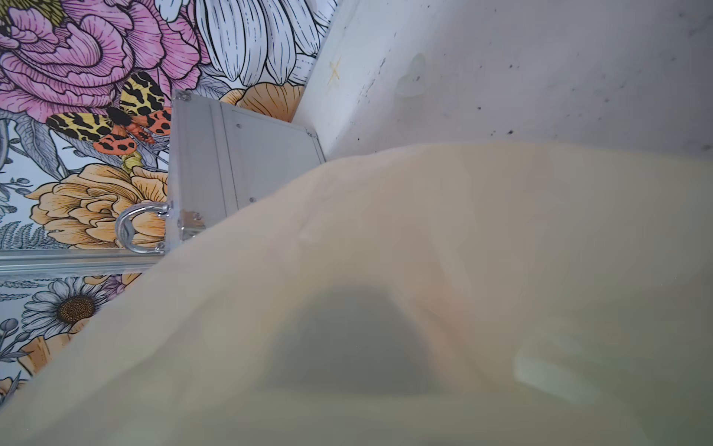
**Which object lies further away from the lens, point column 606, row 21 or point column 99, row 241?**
Point column 99, row 241.

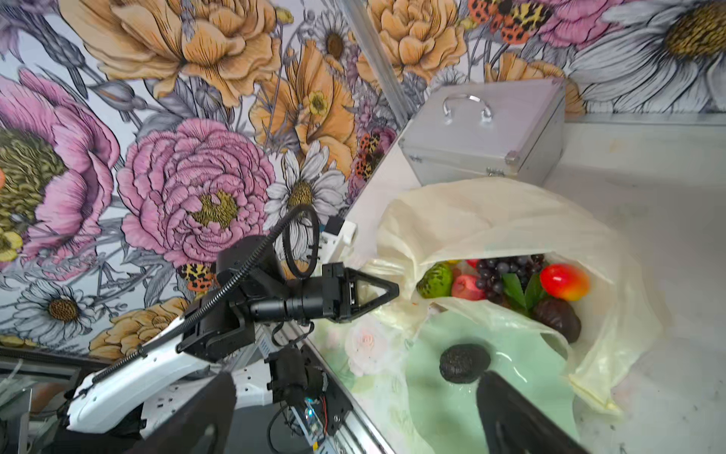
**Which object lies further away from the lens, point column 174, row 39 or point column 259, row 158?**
Point column 259, row 158.

